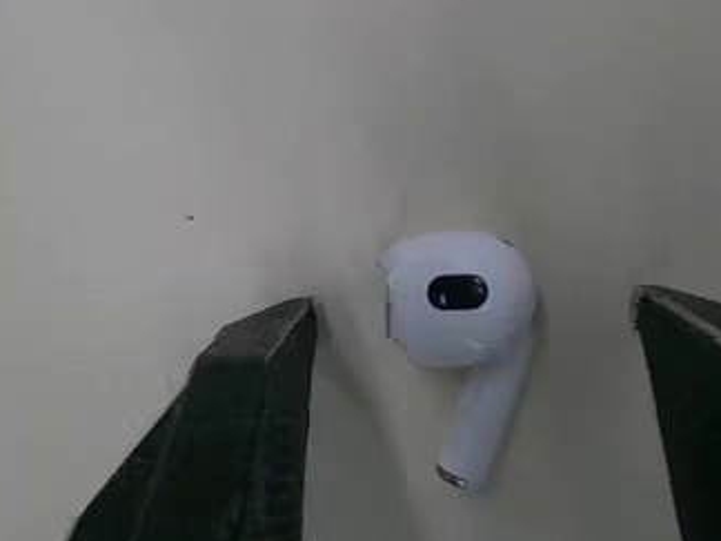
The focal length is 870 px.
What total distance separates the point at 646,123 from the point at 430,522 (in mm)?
62

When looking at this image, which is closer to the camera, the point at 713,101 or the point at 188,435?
the point at 188,435

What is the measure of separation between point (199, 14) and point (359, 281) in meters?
0.04

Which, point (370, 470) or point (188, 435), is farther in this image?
point (370, 470)

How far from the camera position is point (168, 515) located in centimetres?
6.8

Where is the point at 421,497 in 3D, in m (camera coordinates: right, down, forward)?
(0.008, 0.031, 0.120)

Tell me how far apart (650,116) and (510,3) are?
0.078ft

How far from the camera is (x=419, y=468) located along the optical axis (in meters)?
0.12

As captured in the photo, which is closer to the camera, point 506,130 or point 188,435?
point 188,435

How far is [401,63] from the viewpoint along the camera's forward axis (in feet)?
0.36

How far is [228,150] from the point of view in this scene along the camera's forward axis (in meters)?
0.11

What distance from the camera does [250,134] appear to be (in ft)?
0.37

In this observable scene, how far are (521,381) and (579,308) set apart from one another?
0.041ft

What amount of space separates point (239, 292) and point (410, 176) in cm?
2.8

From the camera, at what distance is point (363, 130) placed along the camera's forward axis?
0.370ft

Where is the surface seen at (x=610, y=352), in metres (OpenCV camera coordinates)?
(0.034, 0.011, 0.116)

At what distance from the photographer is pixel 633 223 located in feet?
0.37

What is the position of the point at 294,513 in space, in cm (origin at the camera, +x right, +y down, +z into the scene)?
(-0.7, 2.4, 8.9)

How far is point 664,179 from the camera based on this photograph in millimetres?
113

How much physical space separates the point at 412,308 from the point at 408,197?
0.02 m

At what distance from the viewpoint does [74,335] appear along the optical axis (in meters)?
0.12
